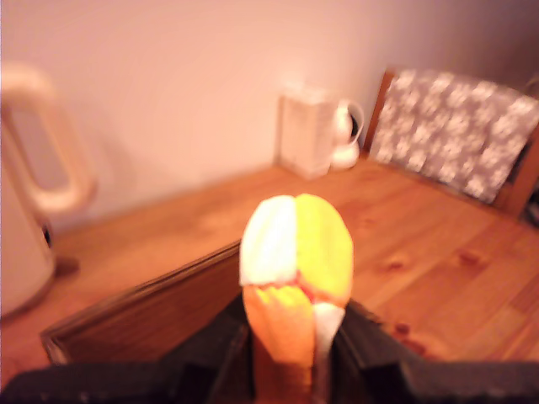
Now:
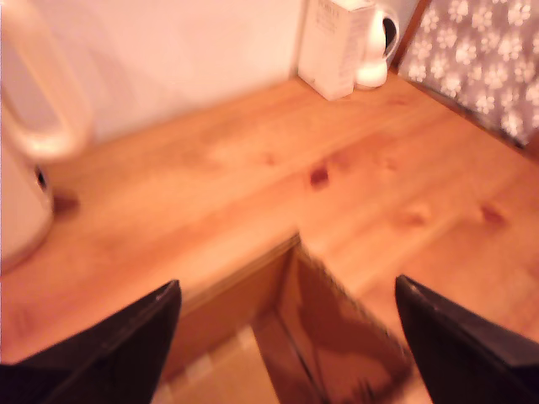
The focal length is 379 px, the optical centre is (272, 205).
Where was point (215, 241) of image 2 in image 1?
hidden
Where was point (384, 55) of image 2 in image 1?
[351, 141]
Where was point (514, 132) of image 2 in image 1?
[478, 193]
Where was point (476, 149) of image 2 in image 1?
[445, 209]
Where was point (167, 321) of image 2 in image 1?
on the gripper
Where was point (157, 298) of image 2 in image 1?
on the gripper
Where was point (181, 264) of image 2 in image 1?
hidden
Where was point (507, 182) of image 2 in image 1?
[479, 234]
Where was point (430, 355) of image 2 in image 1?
on the gripper
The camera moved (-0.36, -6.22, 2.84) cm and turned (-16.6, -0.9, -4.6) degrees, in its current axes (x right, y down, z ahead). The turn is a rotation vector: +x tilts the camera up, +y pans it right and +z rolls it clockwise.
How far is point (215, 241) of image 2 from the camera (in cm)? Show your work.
Same point in image 1: hidden, so can't triangulate
Depth ~ 40.2 cm
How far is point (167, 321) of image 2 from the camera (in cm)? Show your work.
Same point in image 1: it moves with the camera, so can't triangulate
Depth ~ 11.5 cm
